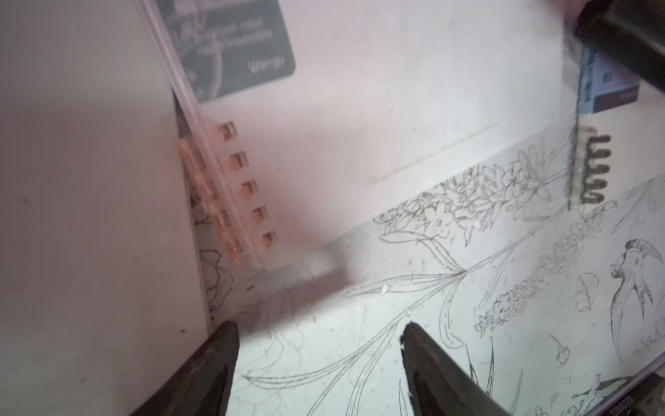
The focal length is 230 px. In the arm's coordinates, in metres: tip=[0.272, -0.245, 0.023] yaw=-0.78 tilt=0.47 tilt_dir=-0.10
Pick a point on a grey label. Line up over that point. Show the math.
Grey label: pixel (237, 47)
Where the gripper would land: (312, 317)
Error right in the picture ≈ -0.025 m
Error up in the picture ≈ 0.101 m
Picture right, in the arm's axes = (cos(yaw), sin(yaw)) = (cos(-0.78), sin(-0.78)) = (0.711, -0.703)
Picture up, in the arm's axes = (-sin(yaw), cos(yaw)) = (0.703, 0.711)
Move = error right × picture right + error up × picture up = -0.025 × (0.711, -0.703) + 0.101 × (0.703, 0.711) = (0.053, 0.089) m
Goal = tip + move = (0.272, -0.245) + (0.053, 0.089) = (0.325, -0.156) m
Distance to move = √(0.053² + 0.089²) = 0.104 m
Lined up already (within 0.02 m)? 0.104 ≥ 0.02, so no
